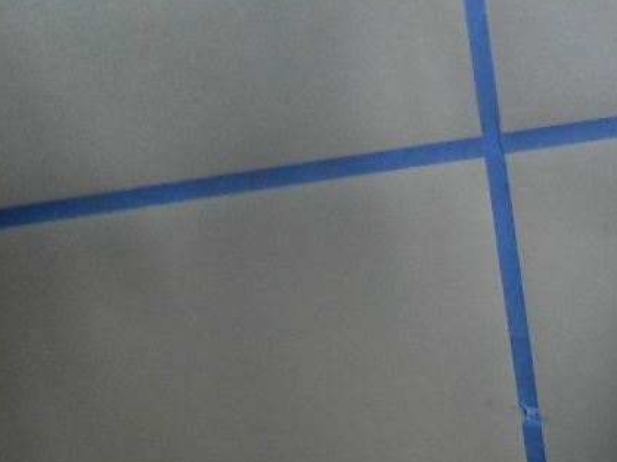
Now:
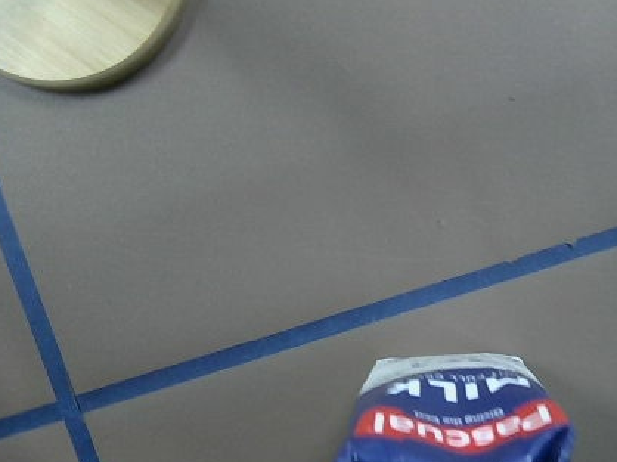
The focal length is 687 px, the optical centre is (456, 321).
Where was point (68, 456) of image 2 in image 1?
[482, 196]
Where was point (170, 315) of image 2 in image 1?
[616, 63]
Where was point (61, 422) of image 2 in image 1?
[481, 159]
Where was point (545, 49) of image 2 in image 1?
out of view
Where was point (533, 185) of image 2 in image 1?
out of view
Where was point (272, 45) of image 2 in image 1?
out of view
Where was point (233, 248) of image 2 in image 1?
out of view
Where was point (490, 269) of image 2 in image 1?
out of view
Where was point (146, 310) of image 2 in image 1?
[593, 54]
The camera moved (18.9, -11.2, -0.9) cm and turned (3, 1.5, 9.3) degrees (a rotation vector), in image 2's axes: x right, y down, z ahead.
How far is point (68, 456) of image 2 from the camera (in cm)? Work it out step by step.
Match in image 1: (482, 196)
Lens distortion: small
Corrected for the turn = (482, 196) rotated by (-3, -1.5, -9.3) degrees = (446, 232)
Shift in x = 446 - 68 = 378 px
Pixels from centre = 446 - 456 = -10 px
Depth = (focal length × move right - pixels from centre × move ahead) / shift = (687 × 18.9 - (-10) × (-0.9)) / 378 = (12984.3 - 9) / 378 = 12975.3 / 378 = 34.3 cm
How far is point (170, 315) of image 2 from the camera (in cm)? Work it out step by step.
Match in image 1: (616, 63)
Lens distortion: small
Corrected for the turn = (616, 63) rotated by (-3, -1.5, -9.3) degrees = (555, 84)
Shift in x = 555 - 170 = 385 px
Pixels from centre = 555 - 456 = 99 px
Depth = (focal length × move right - pixels from centre × move ahead) / shift = (687 × 18.9 - 99 × (-0.9)) / 385 = (12984.3 - (-89.1)) / 385 = 13073.4 / 385 = 34.0 cm
